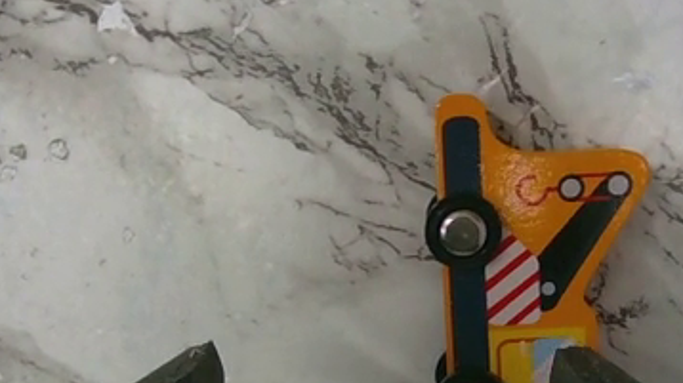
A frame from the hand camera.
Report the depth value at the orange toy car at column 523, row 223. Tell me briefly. Its depth is about 160mm.
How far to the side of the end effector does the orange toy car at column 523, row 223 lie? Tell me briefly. 29mm right, roughly.
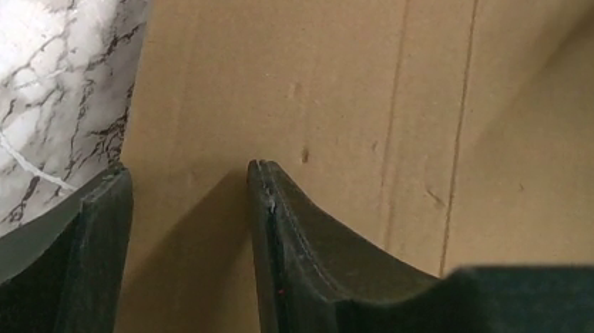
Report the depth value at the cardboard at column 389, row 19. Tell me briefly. Its depth is about 157mm.
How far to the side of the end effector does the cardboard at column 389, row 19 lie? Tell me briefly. 56mm right, roughly.
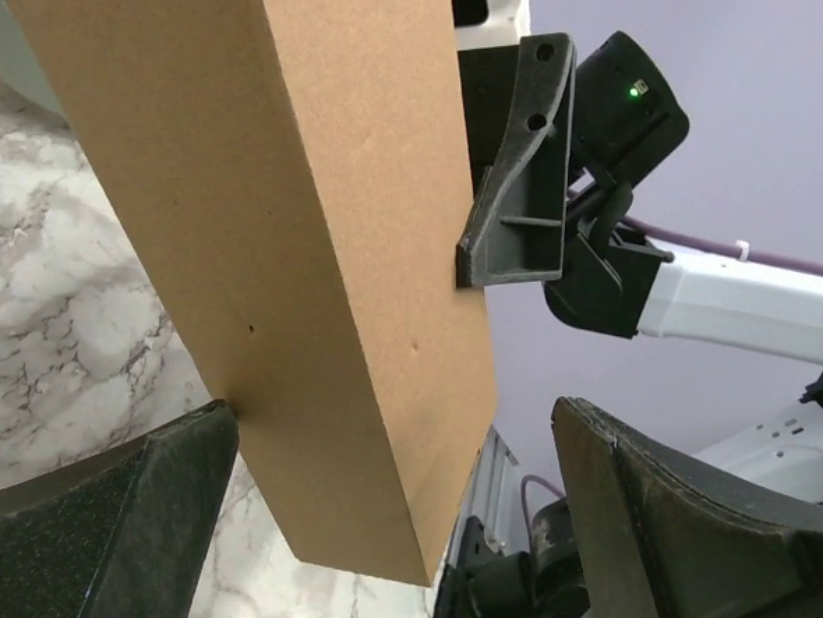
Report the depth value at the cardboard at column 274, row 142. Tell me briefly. Its depth is about 98mm.
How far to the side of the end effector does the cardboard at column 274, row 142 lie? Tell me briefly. 19mm left, roughly.
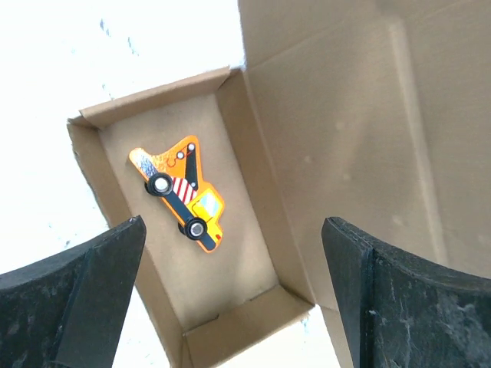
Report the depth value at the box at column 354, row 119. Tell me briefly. Its depth is about 147mm.
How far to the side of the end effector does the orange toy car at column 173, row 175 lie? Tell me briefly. 43mm left, roughly.
